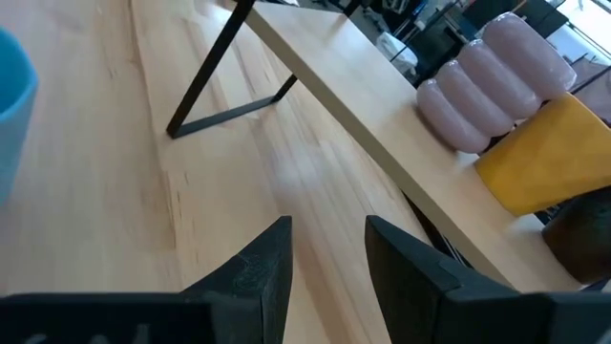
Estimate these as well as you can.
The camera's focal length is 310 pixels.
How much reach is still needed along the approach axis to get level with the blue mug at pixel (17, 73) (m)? Around 0.058m to go.
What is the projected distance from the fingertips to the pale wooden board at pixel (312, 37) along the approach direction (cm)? 17.7cm ahead.
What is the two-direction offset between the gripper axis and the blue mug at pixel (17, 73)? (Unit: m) You'd move 0.147m left and 0.049m up.
